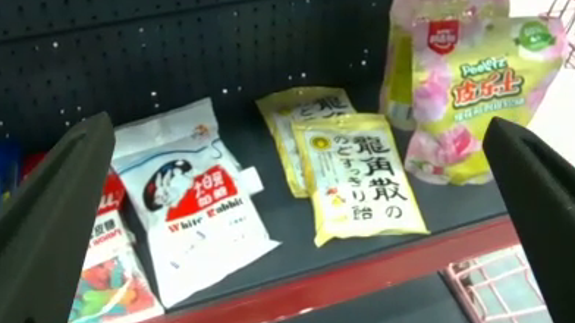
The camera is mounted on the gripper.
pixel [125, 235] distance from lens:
503 mm
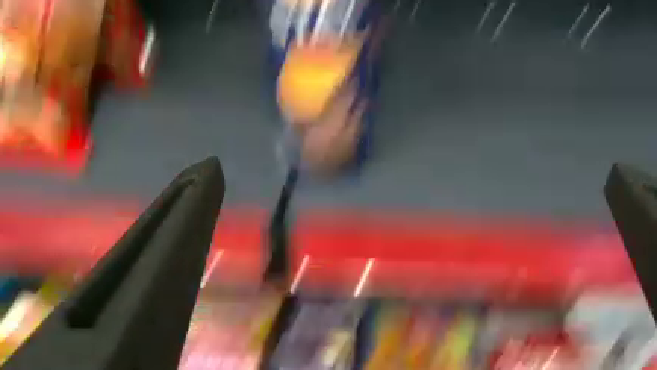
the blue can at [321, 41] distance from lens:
281 mm
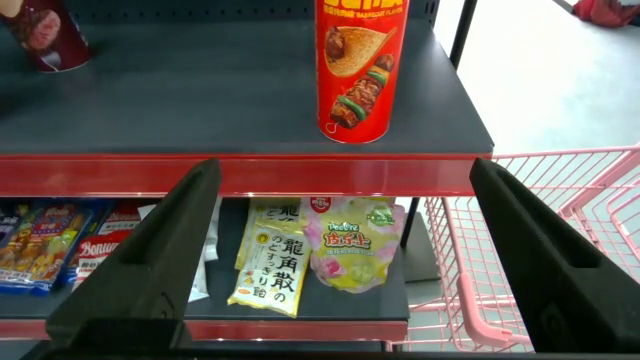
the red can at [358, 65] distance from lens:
232 mm
